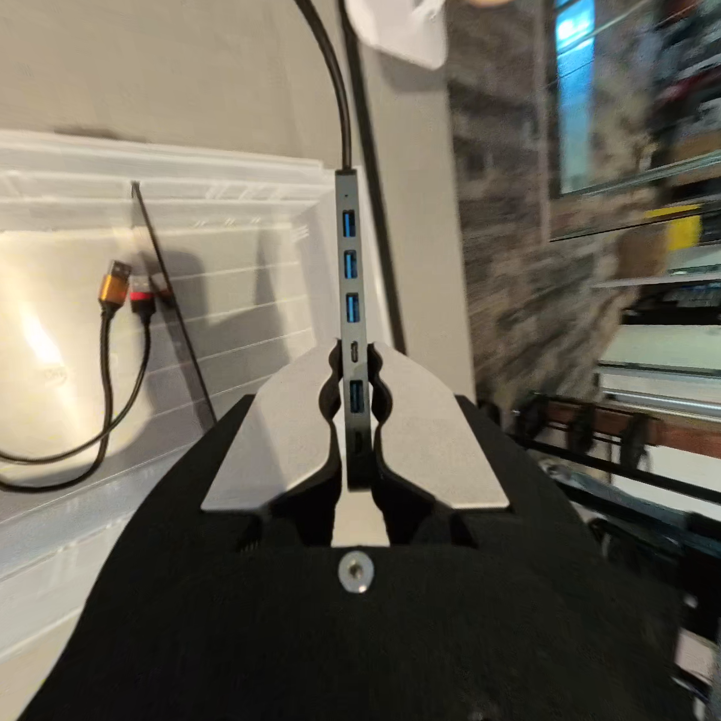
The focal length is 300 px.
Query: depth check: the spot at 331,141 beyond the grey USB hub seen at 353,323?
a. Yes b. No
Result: a
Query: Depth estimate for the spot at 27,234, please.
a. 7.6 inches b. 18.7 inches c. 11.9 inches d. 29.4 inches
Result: a
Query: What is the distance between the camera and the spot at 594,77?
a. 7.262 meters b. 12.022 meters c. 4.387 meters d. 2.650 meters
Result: d
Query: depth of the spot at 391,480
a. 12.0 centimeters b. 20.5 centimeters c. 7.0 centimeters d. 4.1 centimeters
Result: c
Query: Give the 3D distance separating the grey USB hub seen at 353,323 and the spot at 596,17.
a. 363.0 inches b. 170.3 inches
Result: b
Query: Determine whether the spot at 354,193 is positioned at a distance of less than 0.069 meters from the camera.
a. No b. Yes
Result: a
